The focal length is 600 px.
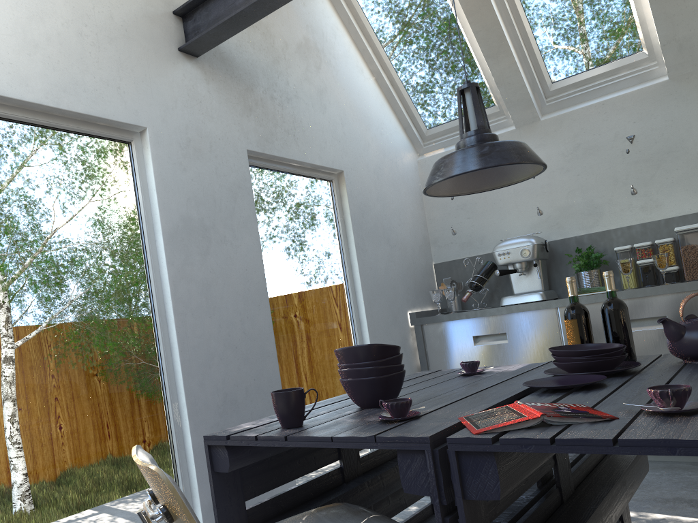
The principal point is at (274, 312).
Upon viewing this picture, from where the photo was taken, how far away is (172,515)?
4.59ft

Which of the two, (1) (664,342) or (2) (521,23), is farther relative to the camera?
(2) (521,23)

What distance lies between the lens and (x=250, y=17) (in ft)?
9.28

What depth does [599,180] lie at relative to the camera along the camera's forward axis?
4.14m

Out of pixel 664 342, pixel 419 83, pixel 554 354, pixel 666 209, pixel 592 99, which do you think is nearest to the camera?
pixel 554 354

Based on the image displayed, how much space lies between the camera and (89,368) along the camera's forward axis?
252 centimetres

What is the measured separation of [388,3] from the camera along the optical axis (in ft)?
14.0

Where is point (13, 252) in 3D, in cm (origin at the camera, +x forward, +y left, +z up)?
(234, 103, 23)

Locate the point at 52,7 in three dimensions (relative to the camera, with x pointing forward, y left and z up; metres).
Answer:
(2.52, 0.93, 1.29)

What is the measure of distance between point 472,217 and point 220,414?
287 centimetres

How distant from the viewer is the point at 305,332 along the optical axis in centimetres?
366

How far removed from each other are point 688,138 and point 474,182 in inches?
95.8

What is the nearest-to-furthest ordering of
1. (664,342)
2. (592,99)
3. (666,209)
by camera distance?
(664,342)
(666,209)
(592,99)

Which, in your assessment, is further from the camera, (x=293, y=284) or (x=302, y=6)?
(x=302, y=6)

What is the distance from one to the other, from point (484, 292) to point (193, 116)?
2.76 meters

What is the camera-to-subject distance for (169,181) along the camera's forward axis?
288cm

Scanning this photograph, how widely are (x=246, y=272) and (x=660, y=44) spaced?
299 centimetres

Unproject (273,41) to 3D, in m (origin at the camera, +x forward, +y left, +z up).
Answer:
(3.69, -0.01, 1.68)

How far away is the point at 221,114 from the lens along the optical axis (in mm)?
3237

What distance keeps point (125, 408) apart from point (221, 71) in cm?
190

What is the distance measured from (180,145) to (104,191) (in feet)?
1.62

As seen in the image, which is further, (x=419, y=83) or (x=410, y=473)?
(x=419, y=83)

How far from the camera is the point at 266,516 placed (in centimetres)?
201
